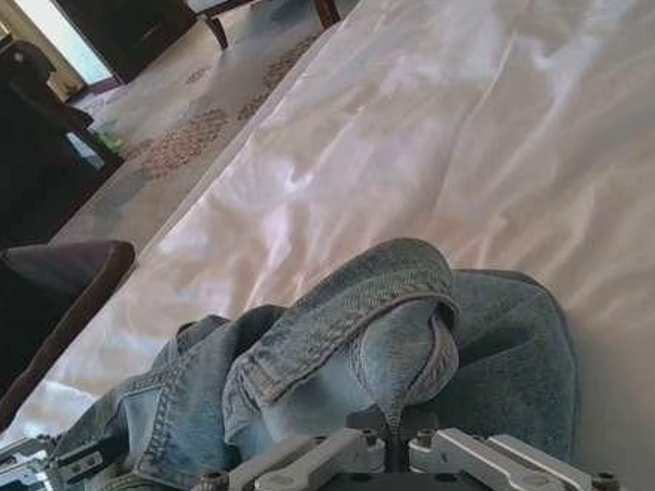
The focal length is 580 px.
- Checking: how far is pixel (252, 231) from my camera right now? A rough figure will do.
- 31 in.
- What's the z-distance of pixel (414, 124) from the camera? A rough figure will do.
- 29 in.
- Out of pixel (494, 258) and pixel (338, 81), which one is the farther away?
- Pixel (338, 81).
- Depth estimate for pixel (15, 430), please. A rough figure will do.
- 27 in.
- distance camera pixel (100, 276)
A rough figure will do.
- 33 in.
